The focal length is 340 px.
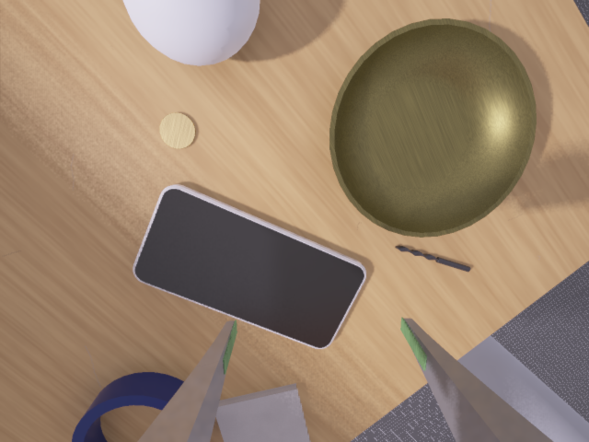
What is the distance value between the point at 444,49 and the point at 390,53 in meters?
0.034

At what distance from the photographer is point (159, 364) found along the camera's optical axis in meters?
0.251

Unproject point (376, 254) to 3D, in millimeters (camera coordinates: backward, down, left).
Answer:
(-241, 24, -59)

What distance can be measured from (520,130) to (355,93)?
10.3 cm

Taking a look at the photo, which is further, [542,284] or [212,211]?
[542,284]

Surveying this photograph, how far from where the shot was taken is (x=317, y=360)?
0.847ft

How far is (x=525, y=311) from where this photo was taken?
1.322 meters

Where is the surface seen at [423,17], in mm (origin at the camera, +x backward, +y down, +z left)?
(-208, -125, -80)

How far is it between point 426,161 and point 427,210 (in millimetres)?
33

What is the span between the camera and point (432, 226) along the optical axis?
216 millimetres

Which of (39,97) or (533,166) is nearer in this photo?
(39,97)

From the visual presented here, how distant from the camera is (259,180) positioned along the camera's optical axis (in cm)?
22.4

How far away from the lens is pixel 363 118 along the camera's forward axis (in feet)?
0.700

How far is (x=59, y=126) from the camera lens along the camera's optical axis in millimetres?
210

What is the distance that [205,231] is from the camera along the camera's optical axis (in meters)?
0.222

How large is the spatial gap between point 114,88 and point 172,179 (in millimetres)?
63

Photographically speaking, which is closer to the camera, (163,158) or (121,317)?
(163,158)
